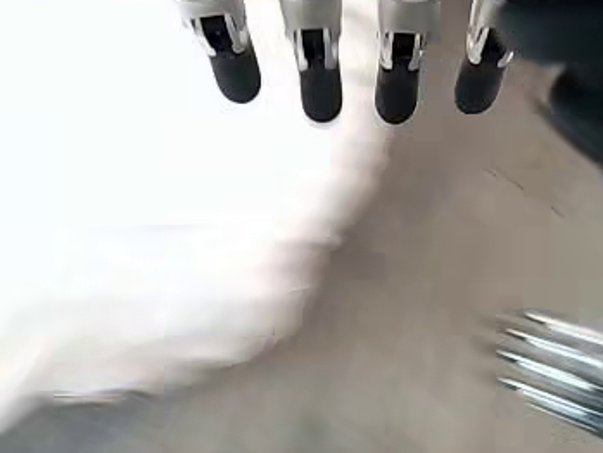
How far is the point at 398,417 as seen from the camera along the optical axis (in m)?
1.022

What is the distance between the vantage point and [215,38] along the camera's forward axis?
0.530 feet

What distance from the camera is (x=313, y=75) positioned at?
0.186 meters

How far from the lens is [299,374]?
958mm

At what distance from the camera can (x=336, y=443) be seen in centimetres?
94.8

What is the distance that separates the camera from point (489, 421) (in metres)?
1.120

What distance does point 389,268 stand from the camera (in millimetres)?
1126

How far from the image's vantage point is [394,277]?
1123mm

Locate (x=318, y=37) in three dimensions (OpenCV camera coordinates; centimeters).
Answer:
(0.6, -5.9, 16.9)

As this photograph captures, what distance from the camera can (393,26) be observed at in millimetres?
163
